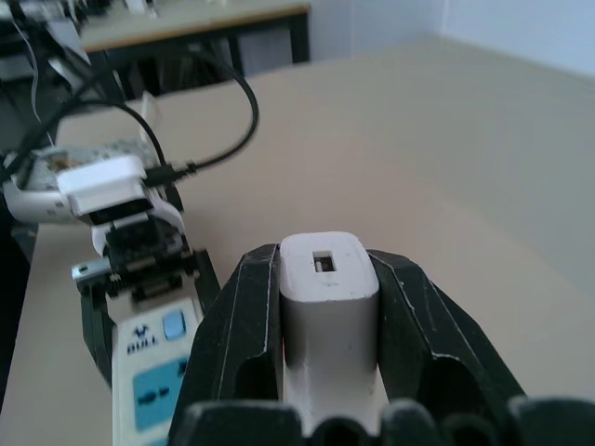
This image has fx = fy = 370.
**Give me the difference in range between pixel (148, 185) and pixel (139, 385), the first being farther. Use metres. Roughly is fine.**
0.04

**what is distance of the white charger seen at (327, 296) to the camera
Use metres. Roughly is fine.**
0.07

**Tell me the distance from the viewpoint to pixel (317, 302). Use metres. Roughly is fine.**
0.07

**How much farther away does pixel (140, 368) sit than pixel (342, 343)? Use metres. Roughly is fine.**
0.12

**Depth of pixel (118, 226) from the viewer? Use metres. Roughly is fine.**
0.23

